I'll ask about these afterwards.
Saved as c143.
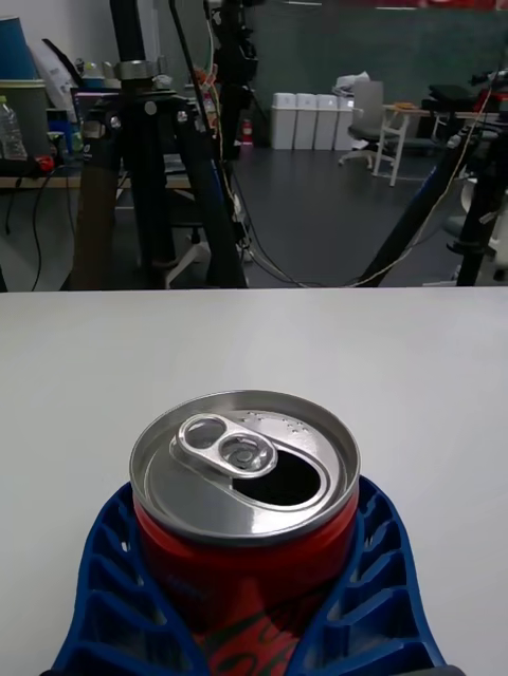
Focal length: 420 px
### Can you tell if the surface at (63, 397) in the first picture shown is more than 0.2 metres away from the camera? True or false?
True

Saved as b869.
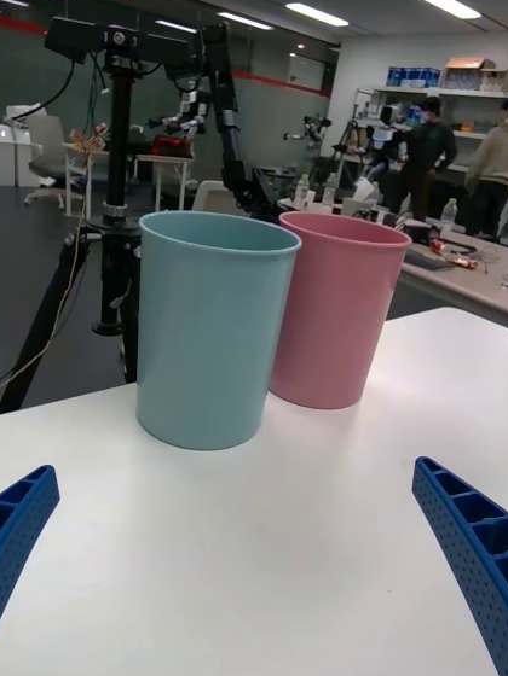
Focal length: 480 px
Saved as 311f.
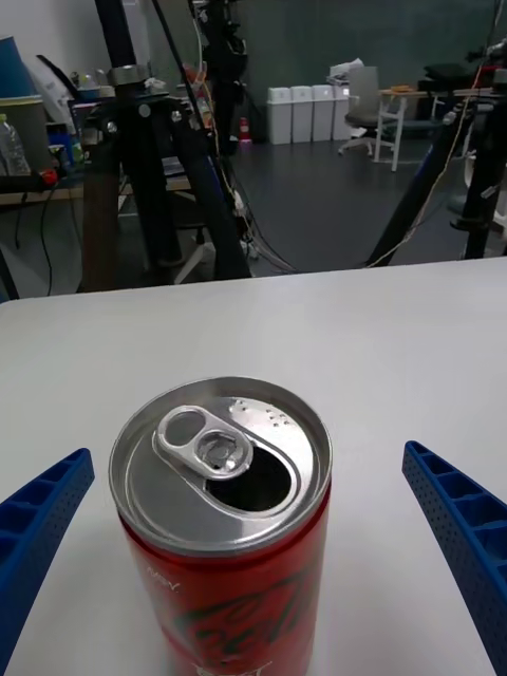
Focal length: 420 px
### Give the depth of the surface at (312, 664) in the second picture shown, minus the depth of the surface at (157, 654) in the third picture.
0.16 metres

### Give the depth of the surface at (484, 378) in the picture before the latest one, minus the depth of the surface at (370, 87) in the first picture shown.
-4.12 metres

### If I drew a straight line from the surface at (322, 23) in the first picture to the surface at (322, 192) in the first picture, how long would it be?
About 3.34 metres

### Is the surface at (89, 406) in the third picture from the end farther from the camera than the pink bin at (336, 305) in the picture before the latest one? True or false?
False

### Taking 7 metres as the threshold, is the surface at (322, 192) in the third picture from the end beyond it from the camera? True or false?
False

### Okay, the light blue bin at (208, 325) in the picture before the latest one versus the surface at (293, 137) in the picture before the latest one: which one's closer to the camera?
The light blue bin at (208, 325) in the picture before the latest one

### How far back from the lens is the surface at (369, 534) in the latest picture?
About 0.18 metres

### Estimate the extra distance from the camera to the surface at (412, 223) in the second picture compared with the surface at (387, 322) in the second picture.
About 1.44 metres

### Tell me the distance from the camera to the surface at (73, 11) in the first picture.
About 2.22 metres

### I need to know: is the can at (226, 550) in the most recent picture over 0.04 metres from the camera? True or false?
True

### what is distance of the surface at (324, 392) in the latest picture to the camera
About 0.26 metres

